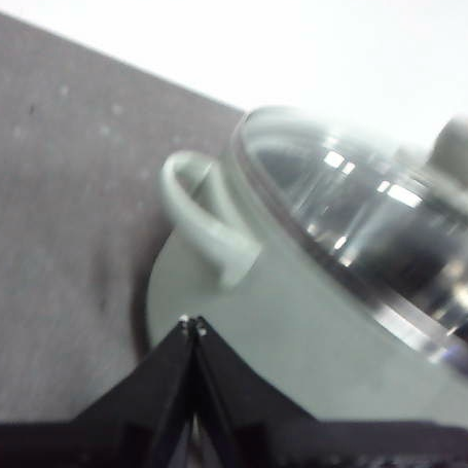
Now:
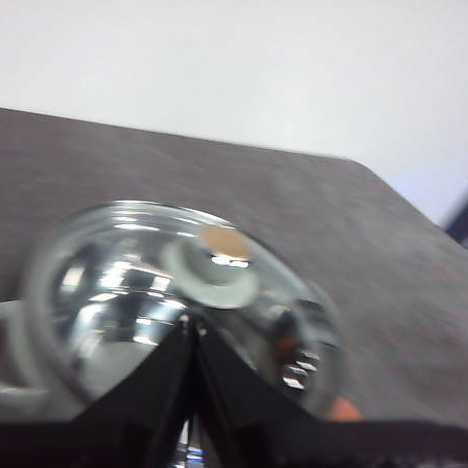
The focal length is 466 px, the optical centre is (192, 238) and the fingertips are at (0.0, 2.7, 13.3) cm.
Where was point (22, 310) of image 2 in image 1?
[219, 166]
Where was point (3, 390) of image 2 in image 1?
[214, 230]
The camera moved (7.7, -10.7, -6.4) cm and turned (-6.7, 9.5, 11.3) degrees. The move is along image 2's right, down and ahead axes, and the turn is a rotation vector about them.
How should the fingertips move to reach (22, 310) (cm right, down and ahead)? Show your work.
Match in image 1: (219, 166)
Lens distortion: small
Corrected for the turn = (219, 166) rotated by (6.7, -9.5, -11.3) degrees = (121, 112)
Parallax in y = 112 - 310 = -198 px
Pixels from centre = 112 - 238 = -126 px
Depth = (focal length * move down - pixels from centre * move ahead) / parallax = (466 * (-10.7) - (-126) * (-6.4)) / (-198) = (-4986.2 - 806.4) / (-198) = -5792.6 / (-198) = 29.3 cm
Right of the camera = (x - centre x) * depth / focal length = (22 - 192) * 29.3 / 466 = -10.7 cm
Down from the camera = (y - centre y) * depth / focal length = (310 - 238) * 29.3 / 466 = 4.5 cm
Offset = (right, down, depth) - fingertips = (-10.7, 4.5, 29.3) - (0.0, 2.7, 13.3) = (-10.7, 1.8, 16.0) cm
Between the fingers? no
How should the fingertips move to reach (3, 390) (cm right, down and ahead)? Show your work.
Match in image 1: (214, 230)
Lens distortion: small
Corrected for the turn = (214, 230) rotated by (6.7, -9.5, -11.3) degrees = (129, 179)
Parallax in y = 179 - 390 = -211 px
Pixels from centre = 179 - 238 = -59 px
Depth = (focal length * move down - pixels from centre * move ahead) / parallax = (466 * (-10.7) - (-59) * (-6.4)) / (-211) = (-4986.2 - 377.6) / (-211) = -5363.8 / (-211) = 25.4 cm
Right of the camera = (x - centre x) * depth / focal length = (3 - 192) * 25.4 / 466 = -10.3 cm
Down from the camera = (y - centre y) * depth / focal length = (390 - 238) * 25.4 / 466 = 8.3 cm
Offset = (right, down, depth) - fingertips = (-10.3, 8.3, 25.4) - (0.0, 2.7, 13.3) = (-10.3, 5.6, 12.1) cm
Between the fingers? no
